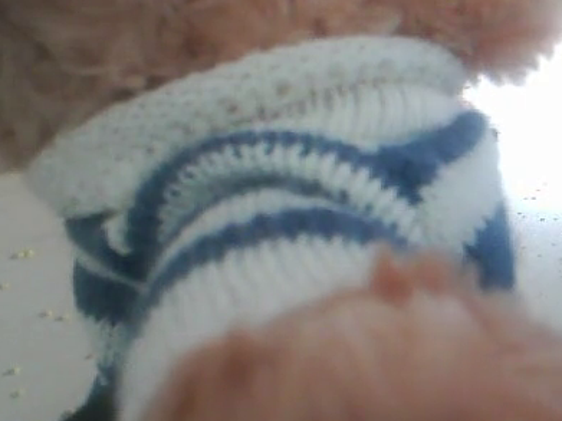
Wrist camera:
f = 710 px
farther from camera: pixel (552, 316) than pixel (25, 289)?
Yes.
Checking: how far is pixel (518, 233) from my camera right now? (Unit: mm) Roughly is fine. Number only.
410
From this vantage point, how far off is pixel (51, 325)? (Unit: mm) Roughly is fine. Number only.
219
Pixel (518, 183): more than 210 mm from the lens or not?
Yes.
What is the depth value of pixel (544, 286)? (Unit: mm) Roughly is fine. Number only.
427
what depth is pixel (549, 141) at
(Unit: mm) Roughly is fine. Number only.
444
